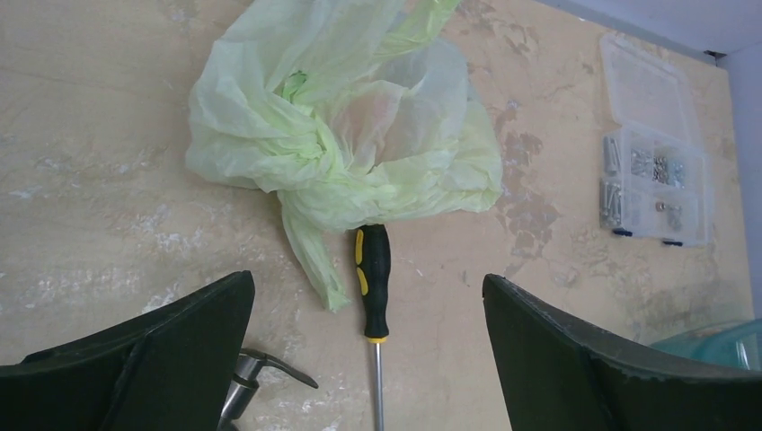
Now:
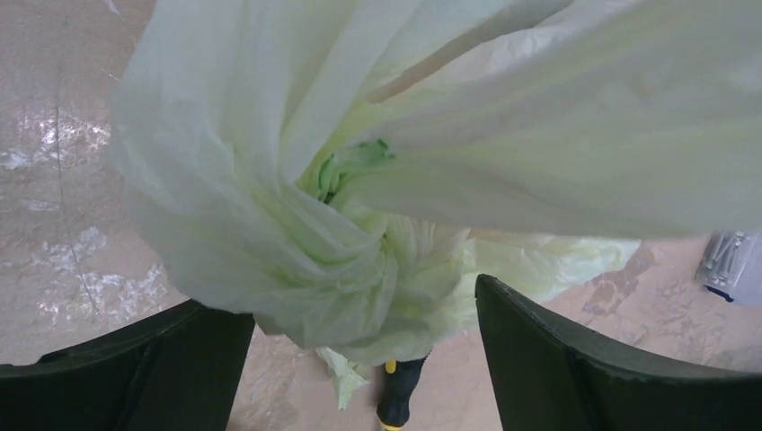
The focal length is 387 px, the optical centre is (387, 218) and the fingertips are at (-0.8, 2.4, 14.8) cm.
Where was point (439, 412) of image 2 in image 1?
[418, 343]
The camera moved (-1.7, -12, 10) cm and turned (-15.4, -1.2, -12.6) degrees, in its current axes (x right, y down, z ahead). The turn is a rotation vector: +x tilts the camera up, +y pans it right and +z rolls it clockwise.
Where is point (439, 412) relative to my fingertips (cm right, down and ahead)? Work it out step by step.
In image 1: (418, 343)
Lens distortion: small
Without the rotation = (418, 343) rotated by (15.4, 1.2, 12.6) degrees = (409, 240)
Shift in y = 240 - 412 = -172 px
Pixels from centre = 240 - 218 = 22 px
Depth = (focal length * move down - pixels from centre * move ahead) / shift = (387 * (-12) - 22 * 10) / (-172) = (-4644 - 220) / (-172) = -4864 / (-172) = 28.3 cm
Right of the camera = (x - centre x) * depth / focal length = (439 - 387) * 28.3 / 387 = 3.8 cm
Down from the camera = (y - centre y) * depth / focal length = (412 - 218) * 28.3 / 387 = 14.2 cm
Offset = (right, down, depth) - fingertips = (3.8, 14.2, 28.3) - (-0.8, 2.4, 14.8) = (4.6, 11.8, 13.5) cm
If I closed now, would that point be between the fingertips? no
